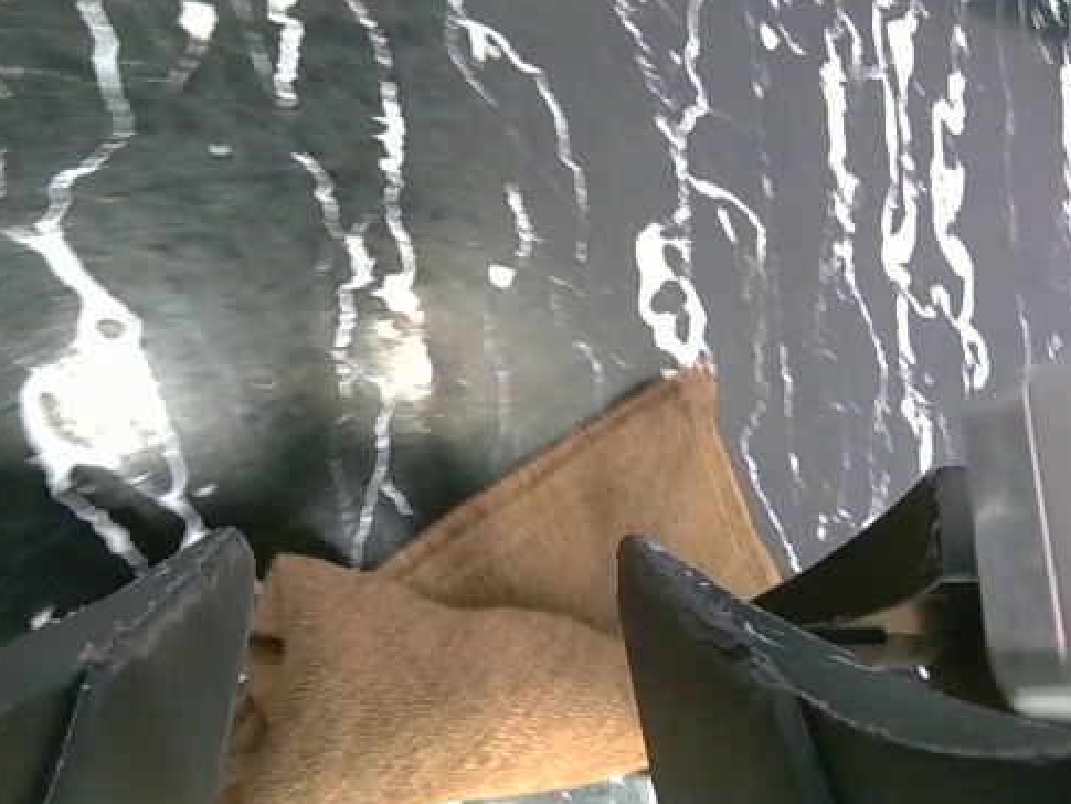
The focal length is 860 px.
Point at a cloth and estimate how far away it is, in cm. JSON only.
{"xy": [460, 672], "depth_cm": 17.2}
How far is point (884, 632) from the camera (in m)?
0.175
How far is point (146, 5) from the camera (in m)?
0.168
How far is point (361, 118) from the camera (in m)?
0.196
